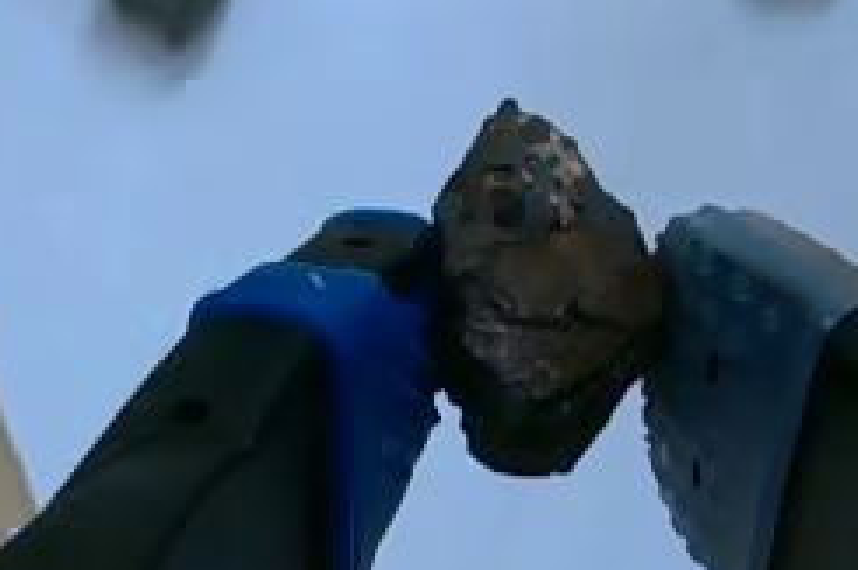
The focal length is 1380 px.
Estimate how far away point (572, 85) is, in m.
0.216
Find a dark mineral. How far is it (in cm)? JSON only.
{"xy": [541, 288], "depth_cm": 13.5}
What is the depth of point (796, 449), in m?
0.120
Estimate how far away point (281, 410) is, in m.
0.107
